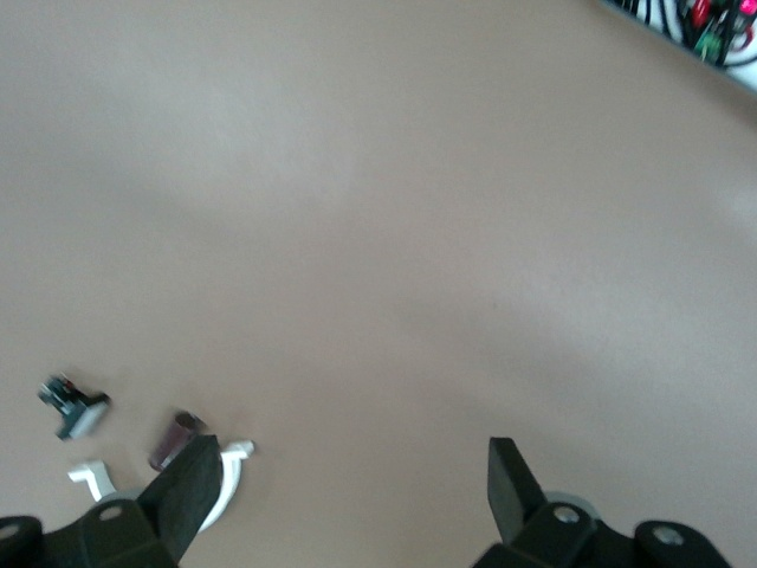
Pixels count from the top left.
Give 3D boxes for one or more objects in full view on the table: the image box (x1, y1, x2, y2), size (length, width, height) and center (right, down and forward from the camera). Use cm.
1. black metal connector: [38, 375, 110, 440], [6.6, 4.7, 2.9], [-33.1, 13.2, 48.8] cm

